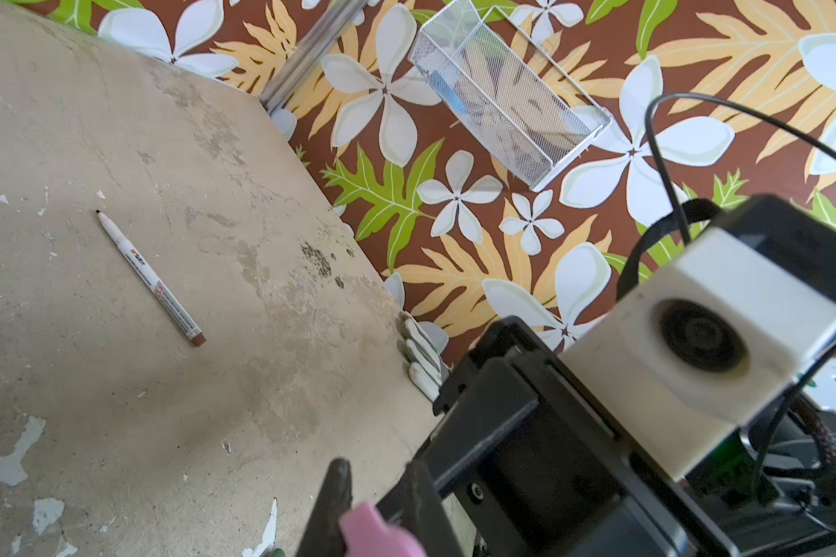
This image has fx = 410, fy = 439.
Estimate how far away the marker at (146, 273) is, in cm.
31.8
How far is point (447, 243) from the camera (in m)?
0.729
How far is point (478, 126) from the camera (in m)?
0.611
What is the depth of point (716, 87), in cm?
56.1
